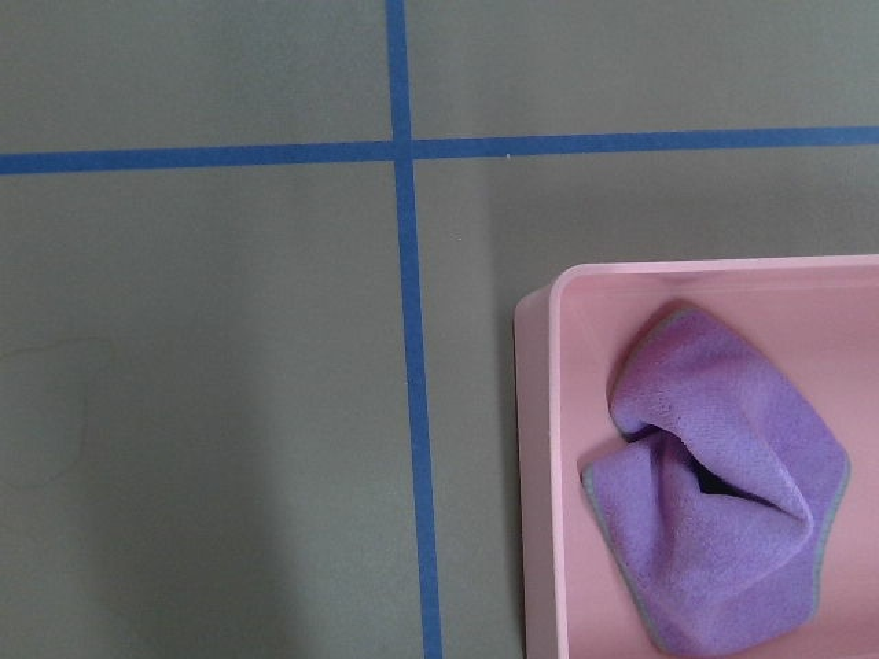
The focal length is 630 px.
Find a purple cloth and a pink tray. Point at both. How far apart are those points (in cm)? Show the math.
Purple cloth: pixel (716, 507), depth ~ 30.0 cm
Pink tray: pixel (806, 309), depth ~ 36.4 cm
Difference across the image ~ 12.5 cm
Depth difference = 36.4 - 30.0 = 6.4 cm
Total distance = sqrt(difference across the image**2 + depth difference**2) = sqrt(12.5**2 + 6.4**2) = 14.0 cm
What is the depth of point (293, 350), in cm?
33.5
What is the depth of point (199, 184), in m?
0.326
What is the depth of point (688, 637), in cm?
34.6
